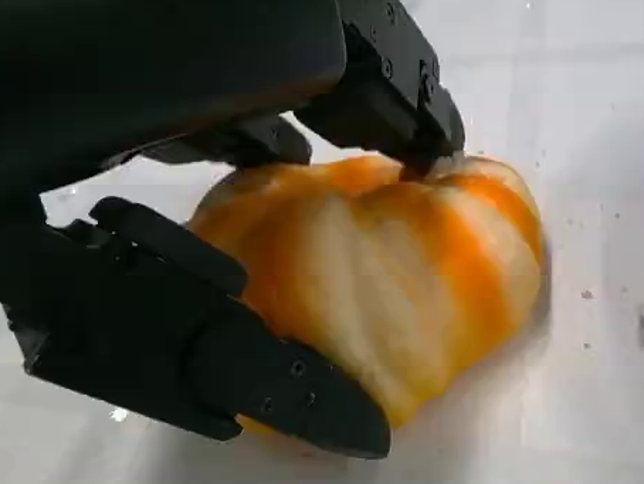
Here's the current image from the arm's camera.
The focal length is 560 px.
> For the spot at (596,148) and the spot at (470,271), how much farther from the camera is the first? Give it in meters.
0.056m
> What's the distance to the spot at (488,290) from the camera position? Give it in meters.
0.134m
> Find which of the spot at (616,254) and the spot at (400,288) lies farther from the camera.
the spot at (616,254)
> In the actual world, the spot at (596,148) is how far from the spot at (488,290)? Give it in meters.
0.091m
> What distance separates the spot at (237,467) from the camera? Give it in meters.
0.146m
